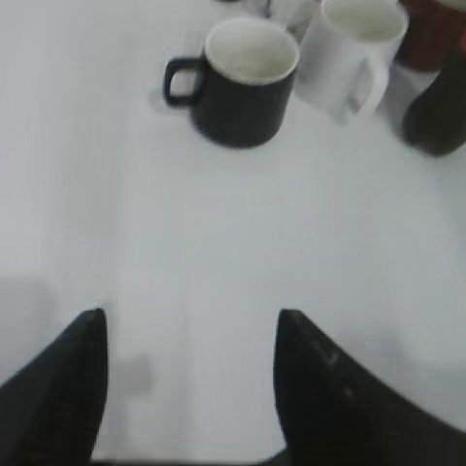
How far is it, along the gripper's heading, from the fingertips to the bottle near (x=443, y=118)?
[a] 0.201 m
[b] 0.323 m
Answer: [b]
Tell me which way, left or right, the TCP should go for the bottle near (x=443, y=118).
[a] right
[b] left
Answer: [a]
From the wrist camera's point of view, how high or low is the bottle near (x=443, y=118) relative to the gripper's aim?
Answer: 0.005 m up.
